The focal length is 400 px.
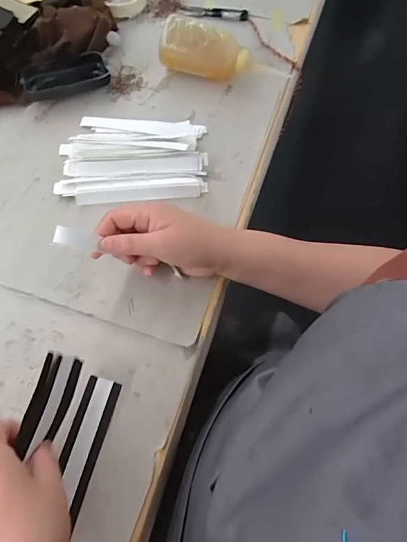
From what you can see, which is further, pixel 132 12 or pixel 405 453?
pixel 132 12

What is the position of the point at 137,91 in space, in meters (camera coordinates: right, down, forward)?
(-0.090, -0.246, 0.536)

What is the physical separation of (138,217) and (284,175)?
1807mm

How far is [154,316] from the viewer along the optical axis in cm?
40.2

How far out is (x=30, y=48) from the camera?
53.9 cm

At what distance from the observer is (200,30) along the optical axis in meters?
0.497

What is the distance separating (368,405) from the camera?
0.733ft

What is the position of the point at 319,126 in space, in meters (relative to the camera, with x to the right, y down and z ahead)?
(0.547, -0.689, 1.870)

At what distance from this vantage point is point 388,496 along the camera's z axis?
0.187m

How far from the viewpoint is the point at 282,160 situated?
202.7 centimetres

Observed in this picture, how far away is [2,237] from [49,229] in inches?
2.02

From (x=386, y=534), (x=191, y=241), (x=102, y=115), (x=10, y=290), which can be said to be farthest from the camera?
(x=102, y=115)

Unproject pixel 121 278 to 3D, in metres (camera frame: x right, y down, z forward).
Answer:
(-0.086, 0.008, 0.414)

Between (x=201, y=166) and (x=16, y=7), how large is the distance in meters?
0.340

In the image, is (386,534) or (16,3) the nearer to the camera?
(386,534)

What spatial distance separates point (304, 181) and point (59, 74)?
167.5 centimetres

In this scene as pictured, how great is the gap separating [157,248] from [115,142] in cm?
18.5

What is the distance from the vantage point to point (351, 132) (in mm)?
1859

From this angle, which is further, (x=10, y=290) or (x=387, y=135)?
(x=387, y=135)

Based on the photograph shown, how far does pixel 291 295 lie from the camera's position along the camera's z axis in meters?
0.426

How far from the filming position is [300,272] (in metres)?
0.400

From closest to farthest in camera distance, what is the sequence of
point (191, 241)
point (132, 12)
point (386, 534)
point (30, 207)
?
point (386, 534)
point (191, 241)
point (30, 207)
point (132, 12)

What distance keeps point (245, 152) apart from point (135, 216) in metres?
0.194
